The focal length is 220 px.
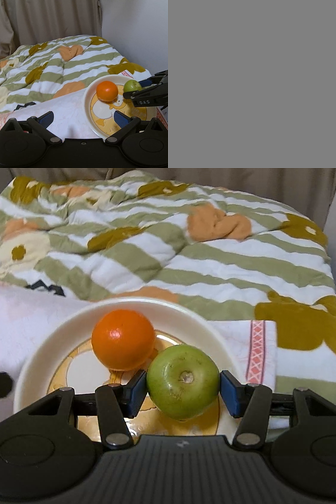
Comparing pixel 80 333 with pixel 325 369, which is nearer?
pixel 80 333

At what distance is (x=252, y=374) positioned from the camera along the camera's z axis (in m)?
0.201

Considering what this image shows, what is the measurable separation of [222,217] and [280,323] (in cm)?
49.1

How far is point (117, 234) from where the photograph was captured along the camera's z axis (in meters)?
0.627

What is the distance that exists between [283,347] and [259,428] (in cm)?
31.0

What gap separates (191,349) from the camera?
0.444ft

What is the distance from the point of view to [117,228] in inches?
26.75

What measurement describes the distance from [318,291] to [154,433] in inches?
20.69

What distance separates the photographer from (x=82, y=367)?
21.0 cm

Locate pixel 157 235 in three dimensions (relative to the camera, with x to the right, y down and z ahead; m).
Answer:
(-0.031, -0.282, 0.584)

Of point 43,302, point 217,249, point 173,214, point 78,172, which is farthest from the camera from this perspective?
point 78,172

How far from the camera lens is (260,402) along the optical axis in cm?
8.0

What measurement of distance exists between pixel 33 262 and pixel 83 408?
74.0 centimetres

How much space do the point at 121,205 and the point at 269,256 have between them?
0.644m

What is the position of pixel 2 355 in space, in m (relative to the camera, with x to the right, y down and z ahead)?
(-0.212, 0.029, 0.225)

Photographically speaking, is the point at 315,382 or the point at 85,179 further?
the point at 85,179

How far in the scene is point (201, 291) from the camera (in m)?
0.467

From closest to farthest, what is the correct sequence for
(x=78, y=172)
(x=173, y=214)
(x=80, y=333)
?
(x=80, y=333), (x=173, y=214), (x=78, y=172)

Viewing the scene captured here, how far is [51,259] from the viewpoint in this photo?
623 mm

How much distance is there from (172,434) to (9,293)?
335mm

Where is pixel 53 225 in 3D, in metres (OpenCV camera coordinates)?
(-0.485, -0.445, 0.756)

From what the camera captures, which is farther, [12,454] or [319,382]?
[319,382]

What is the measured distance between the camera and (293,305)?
1.240ft
